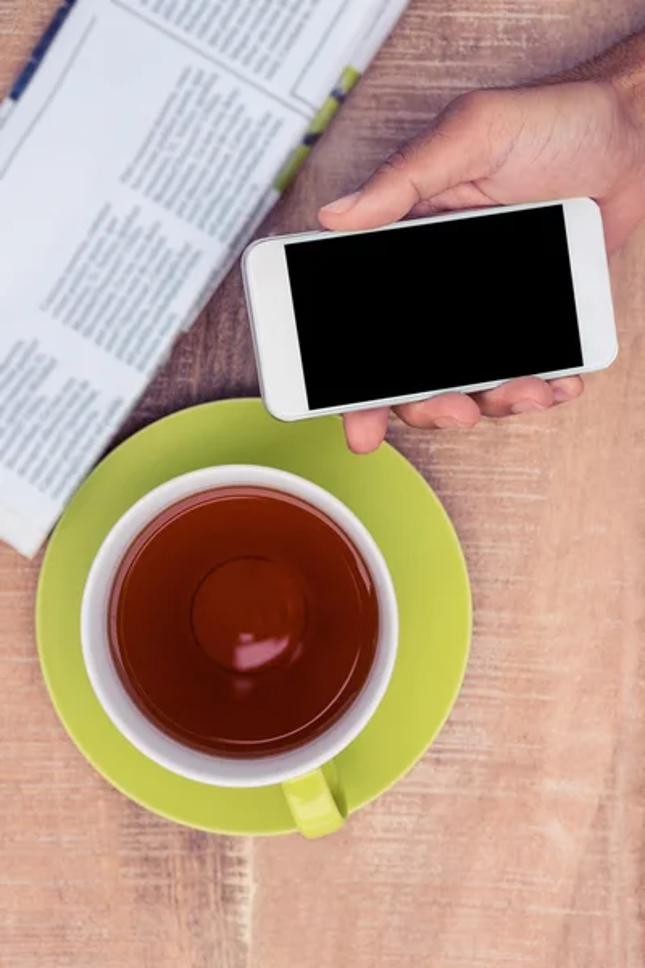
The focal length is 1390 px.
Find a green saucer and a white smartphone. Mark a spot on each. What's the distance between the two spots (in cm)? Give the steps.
Green saucer: pixel (395, 536), depth ≈ 51.9 cm
White smartphone: pixel (428, 305), depth ≈ 49.8 cm
Offset in the image plane ≈ 8.4 cm
Depth offset = 51.9 - 49.8 = 2.1 cm
Straight-line distance = sqrt(offset in the image plane^2 + depth offset^2) = sqrt(8.4^2 + 2.1^2) = 8.7 cm
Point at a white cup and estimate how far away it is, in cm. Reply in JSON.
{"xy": [207, 765], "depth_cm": 47.4}
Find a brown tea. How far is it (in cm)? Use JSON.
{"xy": [244, 621], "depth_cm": 53.2}
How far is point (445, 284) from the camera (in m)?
0.498
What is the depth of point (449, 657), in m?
0.518
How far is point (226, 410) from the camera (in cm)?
51.4
